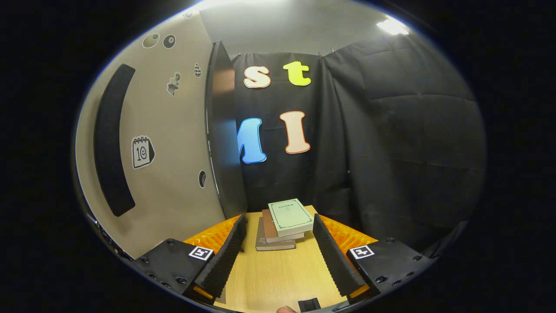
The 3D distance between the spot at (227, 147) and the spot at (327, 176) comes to six hundred sixty-eight millimetres.
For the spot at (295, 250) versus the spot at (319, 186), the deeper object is the spot at (319, 186).
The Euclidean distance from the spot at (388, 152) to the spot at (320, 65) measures nine hundred twenty millimetres.
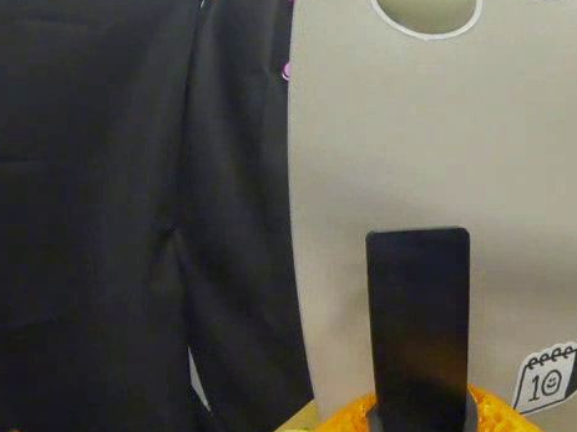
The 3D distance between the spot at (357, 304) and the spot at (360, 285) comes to eight millimetres.
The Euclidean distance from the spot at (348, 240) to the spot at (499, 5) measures one hundred twenty-three millimetres.
